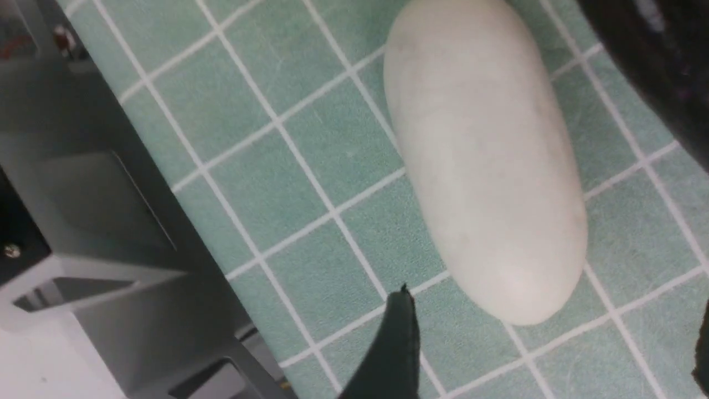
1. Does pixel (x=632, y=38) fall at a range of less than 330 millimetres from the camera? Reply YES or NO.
YES
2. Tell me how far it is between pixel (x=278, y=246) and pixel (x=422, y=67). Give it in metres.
Close to 0.106 metres.
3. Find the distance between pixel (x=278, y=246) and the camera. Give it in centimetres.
22.7 centimetres or so.
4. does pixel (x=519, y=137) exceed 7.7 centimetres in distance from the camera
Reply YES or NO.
YES
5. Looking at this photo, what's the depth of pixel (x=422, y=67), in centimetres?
16.4 centimetres or so.
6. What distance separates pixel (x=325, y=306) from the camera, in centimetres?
22.7 centimetres, roughly.
